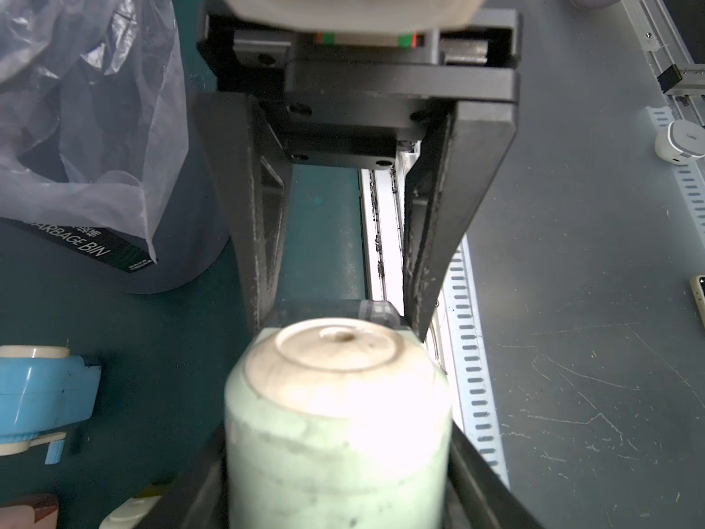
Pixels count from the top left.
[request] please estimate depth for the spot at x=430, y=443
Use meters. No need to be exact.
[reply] 0.06 m
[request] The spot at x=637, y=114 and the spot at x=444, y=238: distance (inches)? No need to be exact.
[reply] 24 in
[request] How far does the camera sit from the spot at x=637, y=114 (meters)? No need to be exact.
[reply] 0.49 m
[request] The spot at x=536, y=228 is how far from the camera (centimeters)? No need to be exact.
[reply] 42 cm
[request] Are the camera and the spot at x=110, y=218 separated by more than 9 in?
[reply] no
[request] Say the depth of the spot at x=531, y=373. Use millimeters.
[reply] 362 mm
